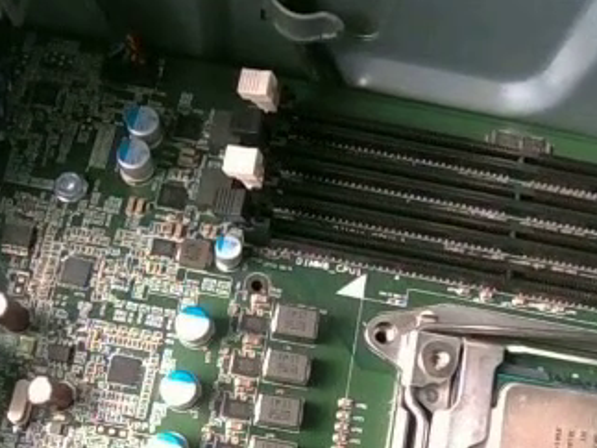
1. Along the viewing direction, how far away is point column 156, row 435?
0.157 m
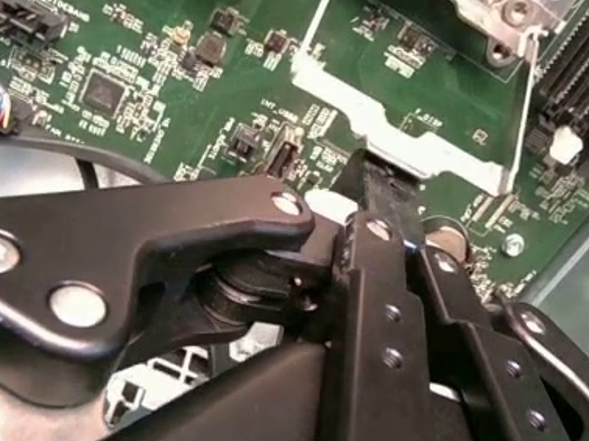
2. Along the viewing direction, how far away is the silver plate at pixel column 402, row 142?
0.196 m
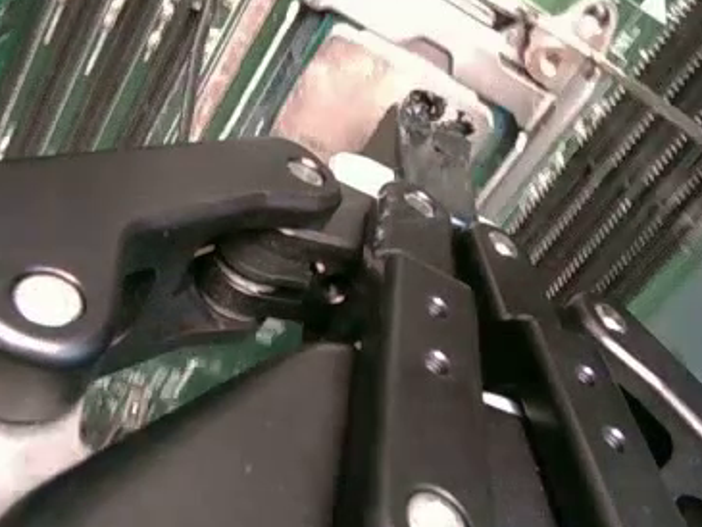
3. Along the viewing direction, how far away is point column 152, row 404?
0.221 m
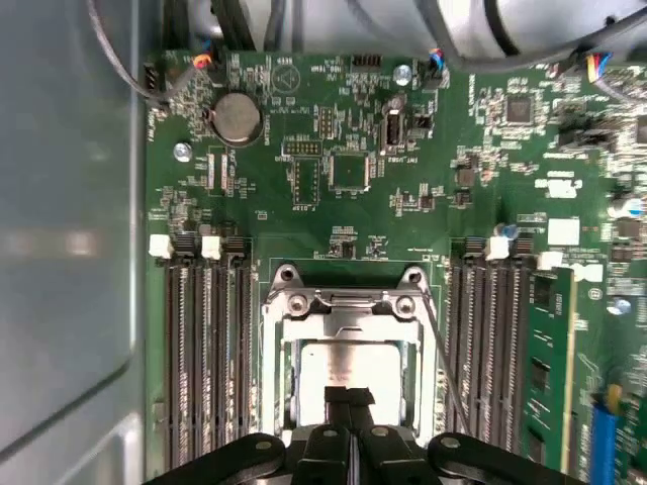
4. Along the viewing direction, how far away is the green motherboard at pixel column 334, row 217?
0.175 m
